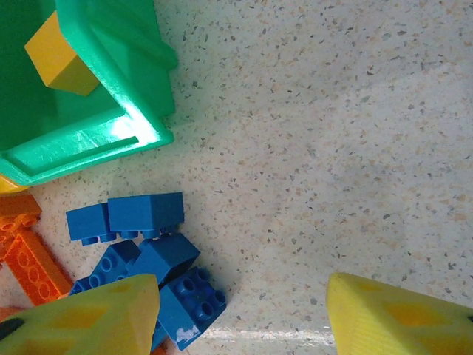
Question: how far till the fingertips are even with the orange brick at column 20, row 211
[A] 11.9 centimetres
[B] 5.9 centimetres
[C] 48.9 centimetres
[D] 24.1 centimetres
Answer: A

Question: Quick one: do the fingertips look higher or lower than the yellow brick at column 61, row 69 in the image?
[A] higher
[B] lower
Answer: B

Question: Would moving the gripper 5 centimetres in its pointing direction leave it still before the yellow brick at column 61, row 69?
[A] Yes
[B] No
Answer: A

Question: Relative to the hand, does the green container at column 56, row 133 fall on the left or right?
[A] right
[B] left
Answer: B

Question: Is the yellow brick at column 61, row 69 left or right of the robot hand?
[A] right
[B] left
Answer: B

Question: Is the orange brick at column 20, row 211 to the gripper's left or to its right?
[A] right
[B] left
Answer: B

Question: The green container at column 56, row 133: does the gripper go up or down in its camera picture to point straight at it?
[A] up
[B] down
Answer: A

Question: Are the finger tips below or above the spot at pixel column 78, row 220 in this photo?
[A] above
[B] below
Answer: B

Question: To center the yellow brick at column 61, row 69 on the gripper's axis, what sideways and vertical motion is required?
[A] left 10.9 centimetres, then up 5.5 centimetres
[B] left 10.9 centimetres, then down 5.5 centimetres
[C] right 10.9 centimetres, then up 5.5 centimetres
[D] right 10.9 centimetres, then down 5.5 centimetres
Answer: A

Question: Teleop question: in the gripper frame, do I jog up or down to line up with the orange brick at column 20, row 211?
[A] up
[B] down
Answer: B

